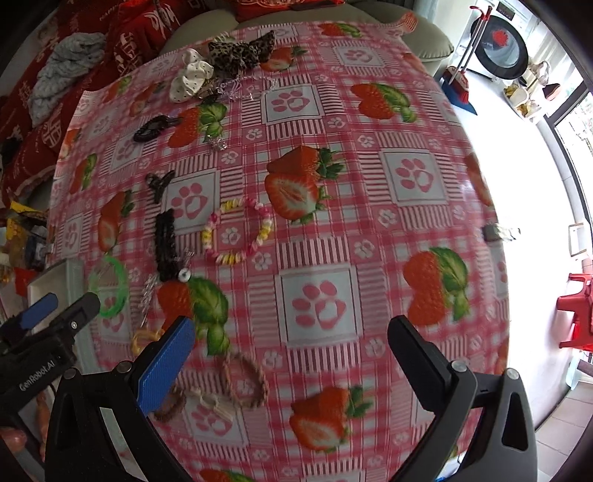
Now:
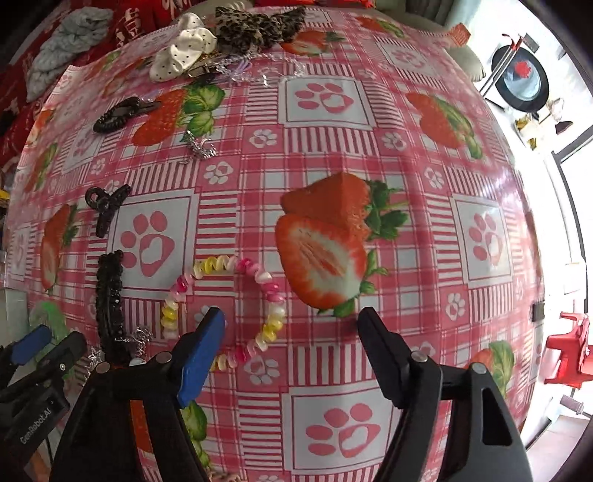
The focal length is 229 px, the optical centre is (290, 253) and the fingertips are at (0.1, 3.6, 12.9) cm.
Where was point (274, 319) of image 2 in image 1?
[266, 226]
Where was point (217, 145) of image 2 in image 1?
[227, 142]
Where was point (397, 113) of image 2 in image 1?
[340, 104]
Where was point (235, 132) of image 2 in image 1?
[237, 133]
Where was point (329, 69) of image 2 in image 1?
[294, 80]
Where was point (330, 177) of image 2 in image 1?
[293, 150]
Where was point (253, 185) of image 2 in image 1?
[251, 161]
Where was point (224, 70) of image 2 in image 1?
[223, 91]
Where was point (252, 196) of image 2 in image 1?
[251, 167]
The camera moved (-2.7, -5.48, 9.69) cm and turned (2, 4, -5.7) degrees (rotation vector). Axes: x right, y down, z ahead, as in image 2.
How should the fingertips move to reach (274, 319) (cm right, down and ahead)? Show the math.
Same point in image 1: (266, 226)
Lens distortion: small
Corrected for the turn = (266, 226) rotated by (-2, -4, 5.7) degrees = (252, 231)
Shift in y = 231 - 319 = -88 px
Pixels from centre = 231 - 253 = -22 px
Depth = (focal length · move down - pixels from centre · move ahead) / shift = (229 · (-5.48) - (-22) · 9.69) / (-88) = (-1254.92 - (-213.18)) / (-88) = -1041.74 / (-88) = 11.8 cm
Right of the camera = (x - centre x) · depth / focal length = (274 - 290) · 11.8 / 229 = -0.8 cm
Down from the camera = (y - centre y) · depth / focal length = (319 - 253) · 11.8 / 229 = 3.4 cm
Offset = (right, down, depth) - fingertips = (-0.8, 3.4, 11.8) - (0.1, 3.6, 12.9) = (-0.9, -0.2, -1.1) cm
Would closing now pinch that exact spot? yes
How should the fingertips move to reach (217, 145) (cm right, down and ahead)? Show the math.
Same point in image 1: (227, 142)
Lens distortion: too large to triangulate
Depth by eye ≈ 14.5 cm
Right of the camera ≈ -5.2 cm
Down from the camera ≈ -7.7 cm
Offset = (right, down, depth) - fingertips = (-5.2, -7.7, 14.5) - (0.1, 3.6, 12.9) = (-5.3, -11.3, 1.6) cm
Would closing now pinch that exact spot? no
